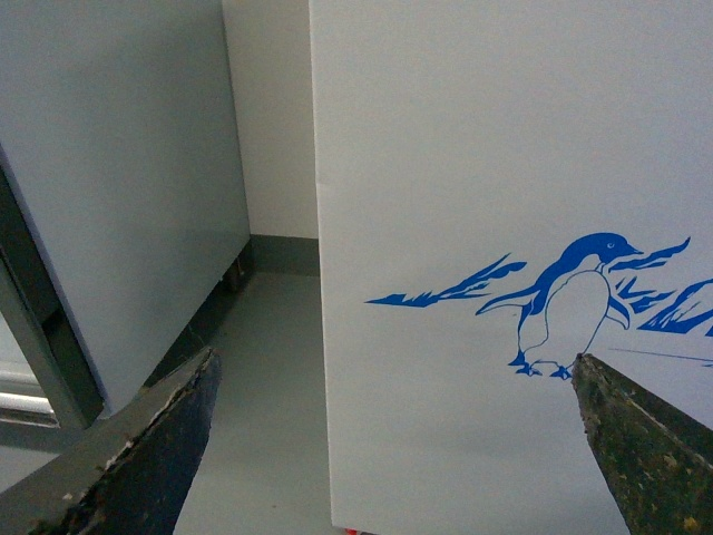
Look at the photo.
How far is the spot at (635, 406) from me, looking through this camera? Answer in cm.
8.0

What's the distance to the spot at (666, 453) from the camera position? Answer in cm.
7.3

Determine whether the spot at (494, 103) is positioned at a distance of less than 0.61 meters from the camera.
yes

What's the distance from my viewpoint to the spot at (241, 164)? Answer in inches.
38.7

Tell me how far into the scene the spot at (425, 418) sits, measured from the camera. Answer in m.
0.390

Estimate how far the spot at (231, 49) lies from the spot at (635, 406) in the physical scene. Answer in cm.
94.5

